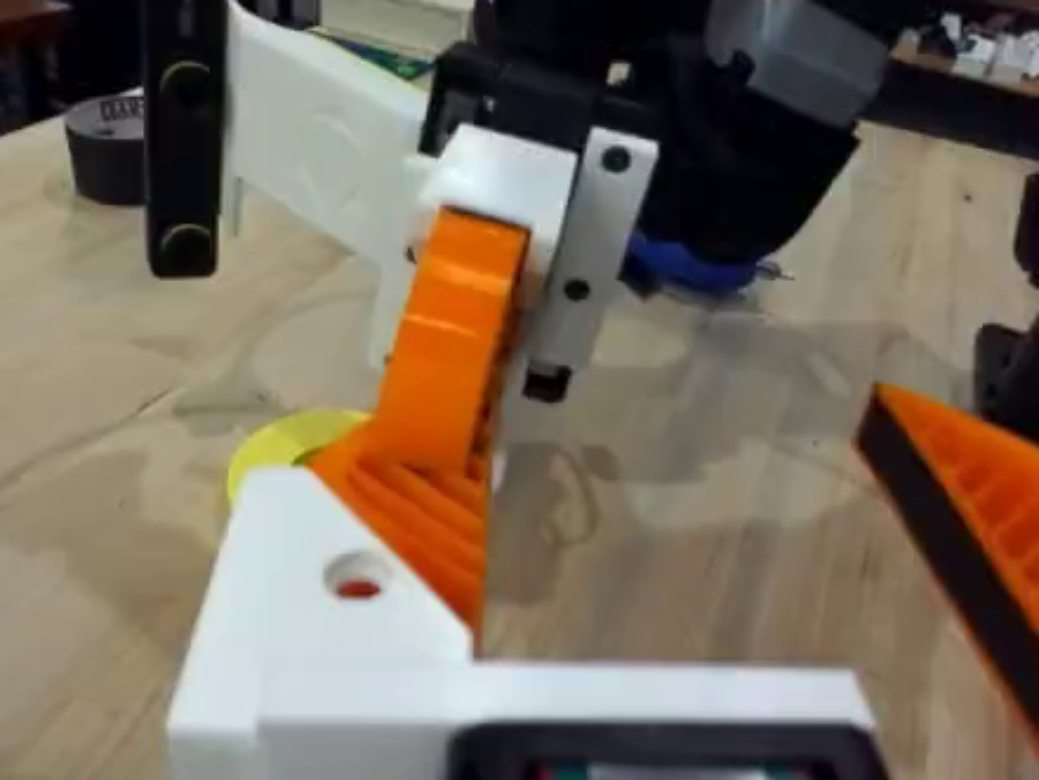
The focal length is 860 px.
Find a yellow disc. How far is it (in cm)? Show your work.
Pixel: (276, 448)
Endpoints: (227, 478), (340, 410)
Apparent size = √((340 − 227)² + (478 − 410)²) = 132 px
True size ≈ 6.2 cm
Depth = focal length × true size / apparent size = 860 × 6.2 / 132 = 40.4 cm
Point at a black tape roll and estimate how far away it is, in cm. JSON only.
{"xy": [104, 121], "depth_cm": 58.8}
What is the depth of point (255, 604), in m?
0.124
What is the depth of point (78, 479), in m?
0.376
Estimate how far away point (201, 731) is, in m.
0.122
